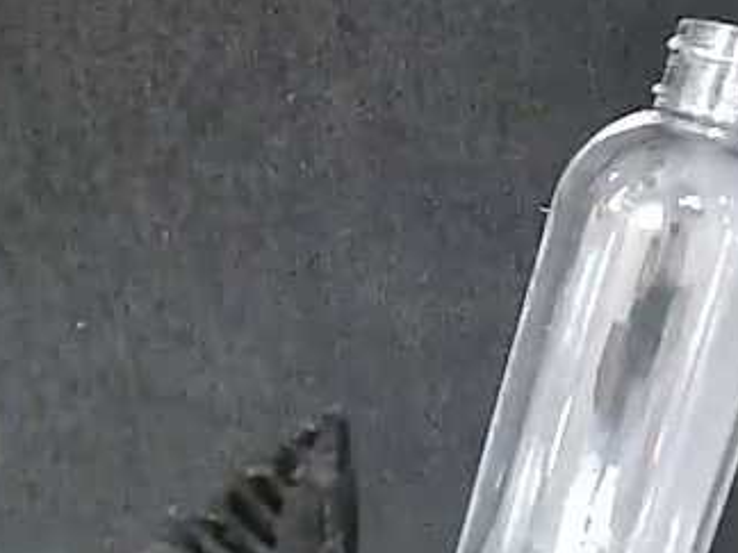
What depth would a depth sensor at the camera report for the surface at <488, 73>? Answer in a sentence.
The depth is 7 in.
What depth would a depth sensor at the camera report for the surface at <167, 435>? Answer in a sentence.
The depth is 8 in.
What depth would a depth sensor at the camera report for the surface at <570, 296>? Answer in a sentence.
The depth is 6 in.
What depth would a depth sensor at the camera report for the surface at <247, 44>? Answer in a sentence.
The depth is 7 in.
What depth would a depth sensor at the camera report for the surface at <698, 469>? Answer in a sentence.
The depth is 6 in.
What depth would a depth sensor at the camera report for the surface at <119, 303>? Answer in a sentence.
The depth is 7 in.
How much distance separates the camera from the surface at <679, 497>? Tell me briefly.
Looks like 6 in.
